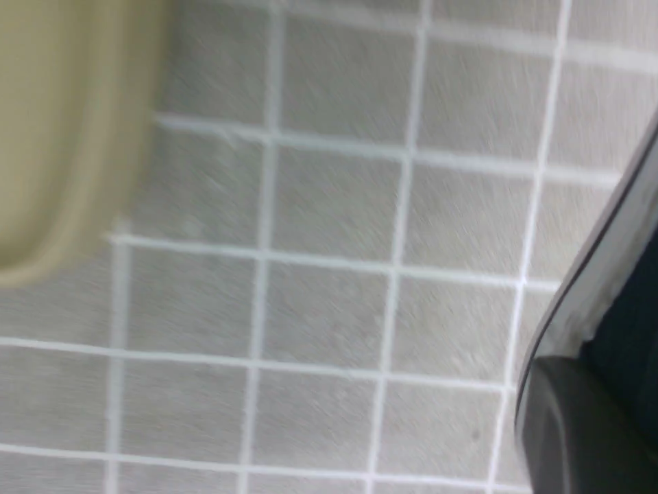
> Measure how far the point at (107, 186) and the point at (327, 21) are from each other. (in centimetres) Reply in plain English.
Somewhere around 8.8 centimeters.
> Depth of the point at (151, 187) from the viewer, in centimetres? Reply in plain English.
Depth: 20.7 centimeters.
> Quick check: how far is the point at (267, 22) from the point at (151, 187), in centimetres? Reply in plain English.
It's about 6.6 centimeters.
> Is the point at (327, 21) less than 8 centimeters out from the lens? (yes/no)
No
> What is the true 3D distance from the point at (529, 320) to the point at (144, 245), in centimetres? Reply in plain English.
Just about 14.1 centimeters.
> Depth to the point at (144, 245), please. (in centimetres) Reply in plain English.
About 21.2 centimeters from the camera.
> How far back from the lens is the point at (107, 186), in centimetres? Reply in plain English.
Approximately 19.9 centimeters.
